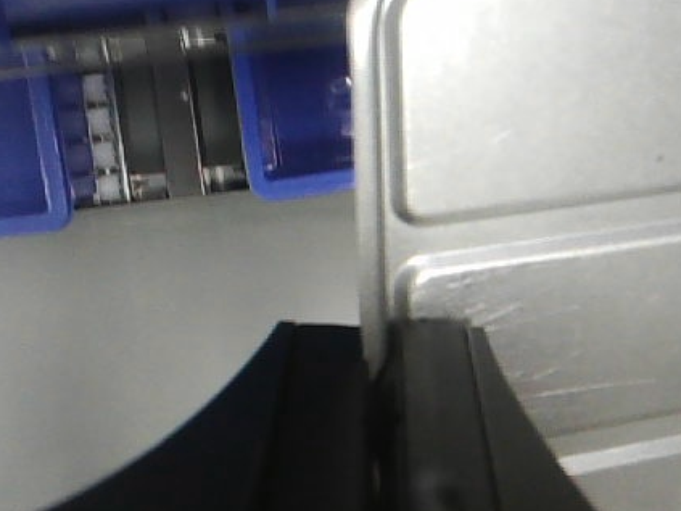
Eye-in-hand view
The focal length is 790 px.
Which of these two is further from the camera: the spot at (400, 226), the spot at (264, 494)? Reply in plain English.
My answer is the spot at (400, 226).
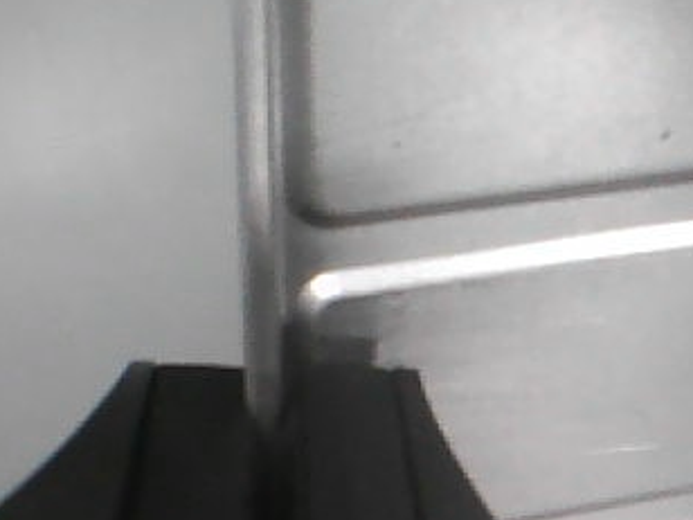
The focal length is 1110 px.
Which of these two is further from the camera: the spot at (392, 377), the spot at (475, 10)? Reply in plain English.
My answer is the spot at (475, 10).
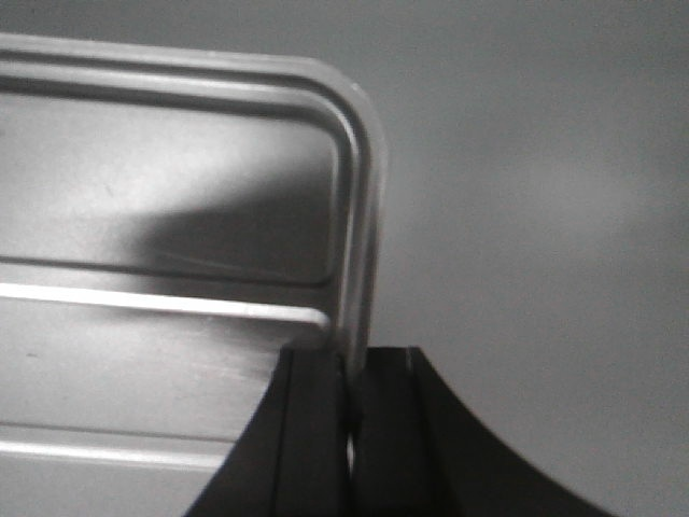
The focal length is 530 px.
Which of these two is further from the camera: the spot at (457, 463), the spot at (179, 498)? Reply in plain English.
My answer is the spot at (179, 498).
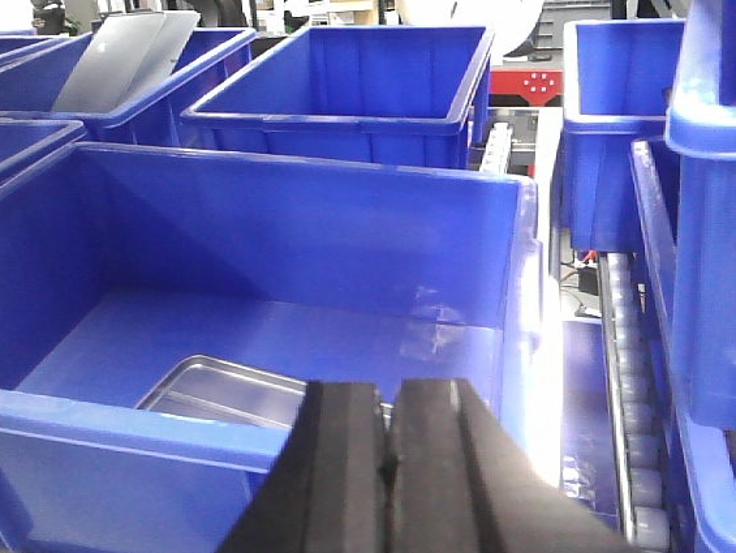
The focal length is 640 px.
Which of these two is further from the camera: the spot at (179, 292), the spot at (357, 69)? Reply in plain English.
My answer is the spot at (357, 69).
